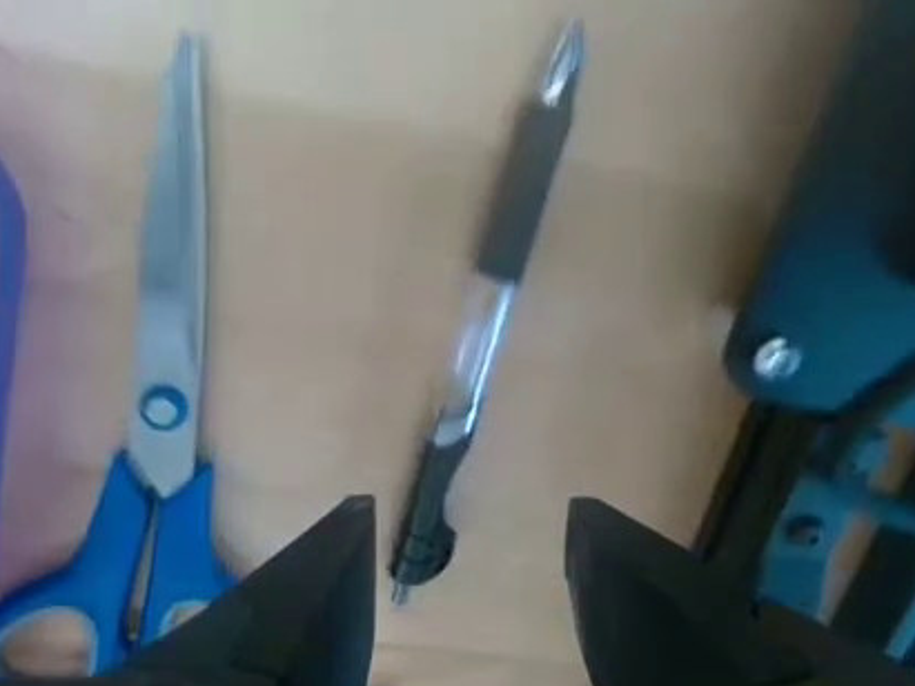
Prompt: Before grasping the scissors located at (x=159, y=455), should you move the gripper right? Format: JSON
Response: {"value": false}

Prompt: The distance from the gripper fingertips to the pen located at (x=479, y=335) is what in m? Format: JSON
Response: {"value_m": 0.07}

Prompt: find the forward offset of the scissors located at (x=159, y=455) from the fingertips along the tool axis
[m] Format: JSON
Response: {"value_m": 0.06}

